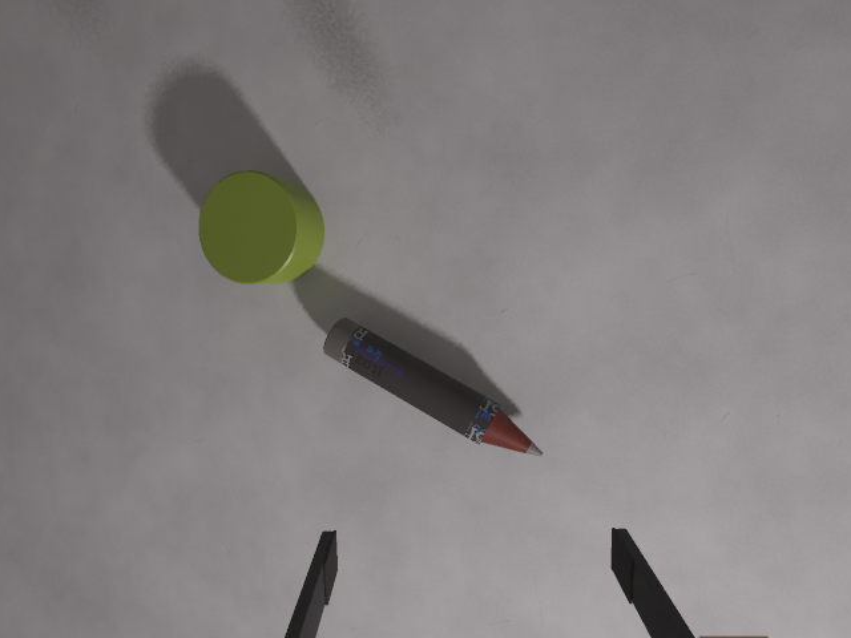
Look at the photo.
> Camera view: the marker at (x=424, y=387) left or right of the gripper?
left
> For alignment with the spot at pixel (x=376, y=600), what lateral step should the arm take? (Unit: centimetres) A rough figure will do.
left 4 centimetres
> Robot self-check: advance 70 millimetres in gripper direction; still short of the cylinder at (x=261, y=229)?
yes
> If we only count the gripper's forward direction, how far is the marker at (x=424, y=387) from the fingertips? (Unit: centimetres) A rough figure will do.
about 8 centimetres
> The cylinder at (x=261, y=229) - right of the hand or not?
no
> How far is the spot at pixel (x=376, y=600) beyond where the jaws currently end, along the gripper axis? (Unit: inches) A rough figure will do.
about 4 inches
